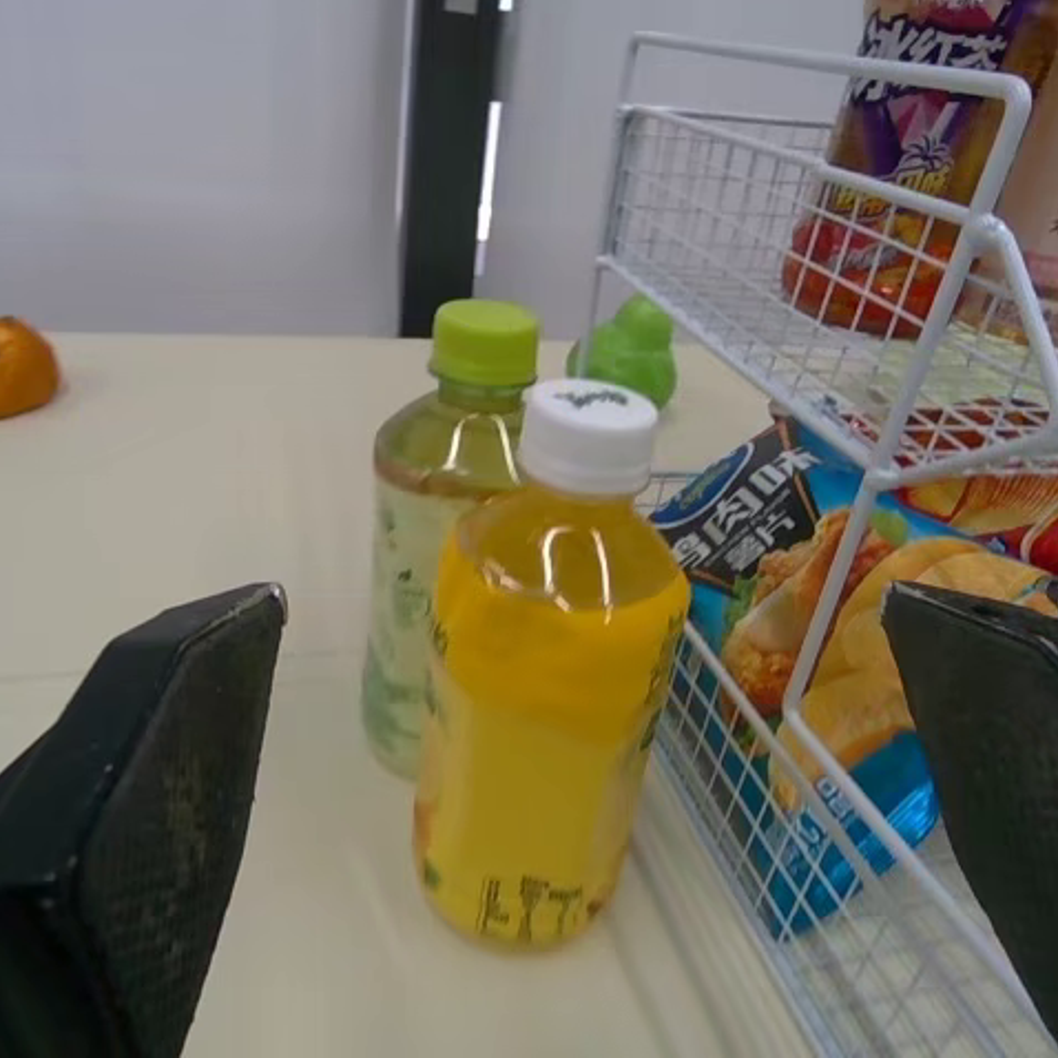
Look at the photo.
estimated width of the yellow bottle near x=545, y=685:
6 centimeters.
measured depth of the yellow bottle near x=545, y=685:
21 centimeters.
